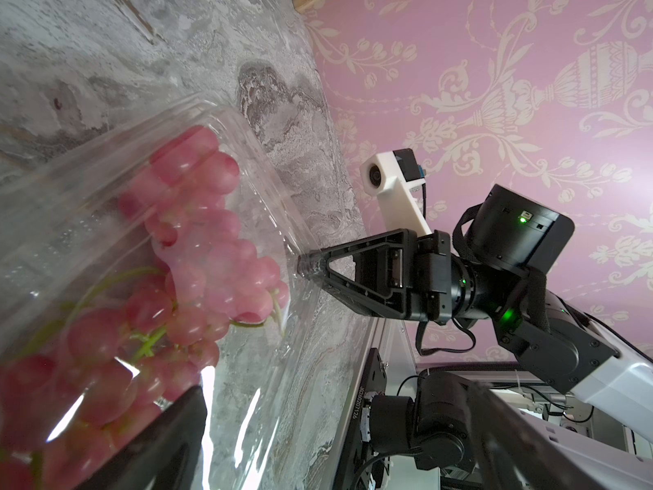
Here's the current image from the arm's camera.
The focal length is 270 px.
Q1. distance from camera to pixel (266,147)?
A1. 29 centimeters

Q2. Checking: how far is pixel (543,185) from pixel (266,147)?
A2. 48 centimeters

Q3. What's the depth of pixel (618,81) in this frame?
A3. 38 centimeters

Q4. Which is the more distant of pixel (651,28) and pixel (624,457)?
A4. Pixel (651,28)

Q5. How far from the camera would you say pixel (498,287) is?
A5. 24 centimeters

